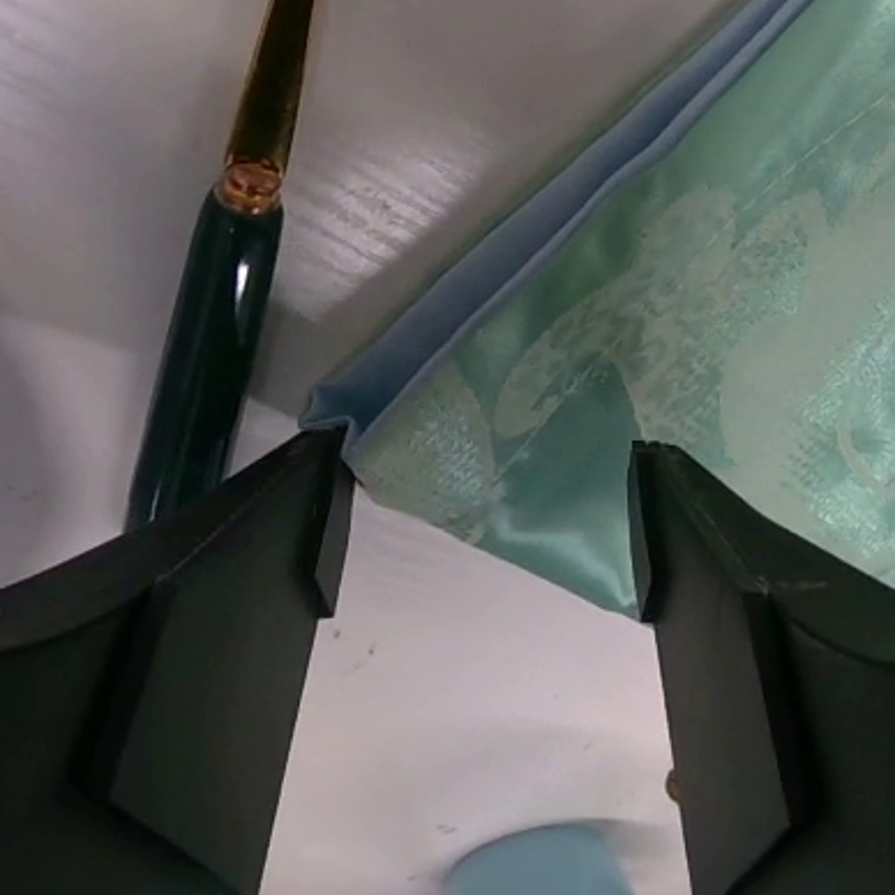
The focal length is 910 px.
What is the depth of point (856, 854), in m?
0.061
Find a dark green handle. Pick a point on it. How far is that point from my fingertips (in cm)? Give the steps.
Where the fingertips would meet: at (484, 458), depth ≈ 14.9 cm
Dark green handle: at (215, 324), depth ≈ 12.9 cm
Forward = object depth − fingertip depth = 12.9 − 14.9 = -2.0 cm
Right of the fingertips ≈ -3.7 cm
Down from the fingertips ≈ -2.1 cm
Straight-line distance = √(forward² + right² + down²) = √((-2.0)² + (-3.7)² + (-2.1)²) = 4.7 cm
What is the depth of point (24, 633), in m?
0.069
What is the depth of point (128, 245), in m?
0.123
